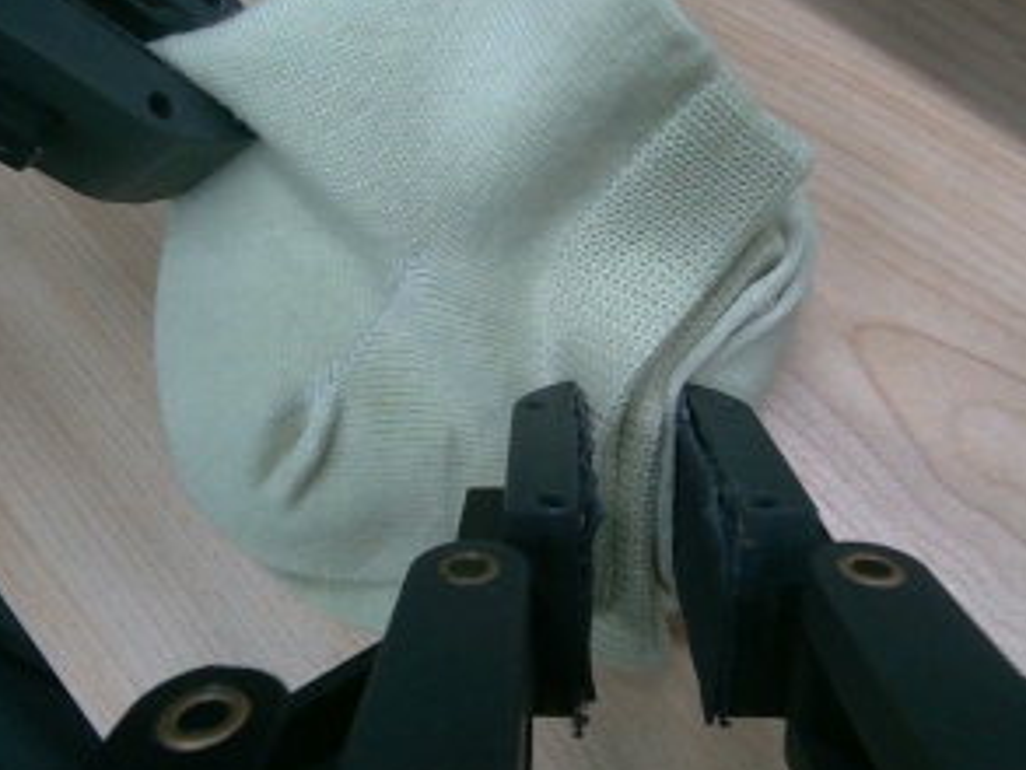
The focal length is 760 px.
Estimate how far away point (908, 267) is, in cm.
12.5
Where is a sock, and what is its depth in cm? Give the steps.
Pixel: (470, 243)
Opposite edges: (155, 323), (779, 323)
Apparent size = 779 − 155 = 624 px
Actual size ≈ 7.4 cm
Distance from the camera = focal length × actual size ÷ apparent size = 760 × 7.4 ÷ 624 = 9.0 cm
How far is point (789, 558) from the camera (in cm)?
6.8
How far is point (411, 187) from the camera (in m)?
0.082
